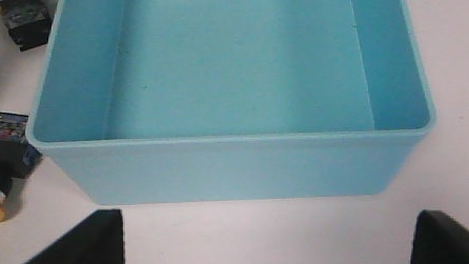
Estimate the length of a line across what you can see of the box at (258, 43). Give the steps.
Actual size ~ 23.6 cm
Edges: (49, 43), (413, 43)
Size in pixels = 413 - 49 = 364 px
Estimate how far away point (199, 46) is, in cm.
46.6
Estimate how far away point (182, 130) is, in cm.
41.9
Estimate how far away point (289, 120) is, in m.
0.425
